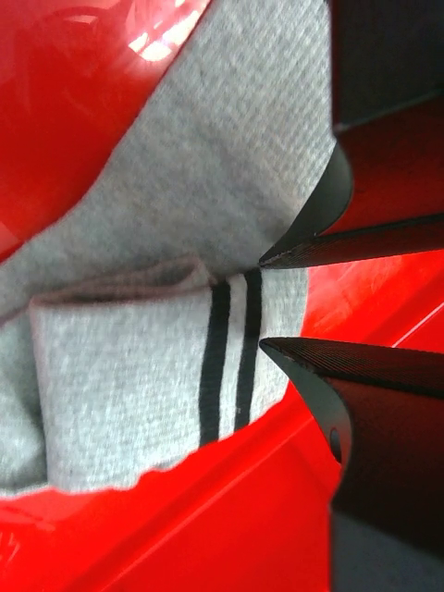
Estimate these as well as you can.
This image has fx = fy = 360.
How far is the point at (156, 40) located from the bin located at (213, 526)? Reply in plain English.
Straight line: 247 millimetres.
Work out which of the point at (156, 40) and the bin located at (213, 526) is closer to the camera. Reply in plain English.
The point at (156, 40) is nearer.
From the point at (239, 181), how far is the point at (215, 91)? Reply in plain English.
I'd say 30 millimetres.
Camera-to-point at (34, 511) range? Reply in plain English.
Estimated at 179 millimetres.
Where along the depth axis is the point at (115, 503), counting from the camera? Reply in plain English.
Close to 199 millimetres.
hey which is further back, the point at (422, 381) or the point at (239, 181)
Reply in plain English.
The point at (239, 181) is further.
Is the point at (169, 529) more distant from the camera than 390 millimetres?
No.
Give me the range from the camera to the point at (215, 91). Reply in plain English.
Somewhere near 113 millimetres.
